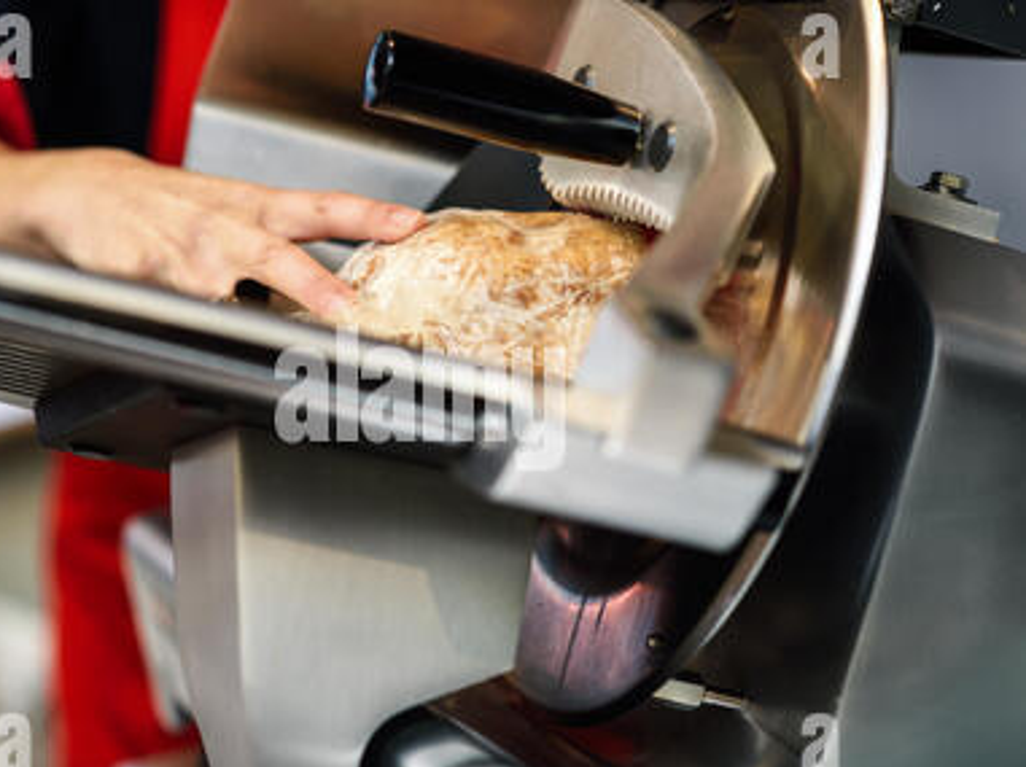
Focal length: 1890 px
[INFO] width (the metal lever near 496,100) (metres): 0.031
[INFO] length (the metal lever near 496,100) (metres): 0.110
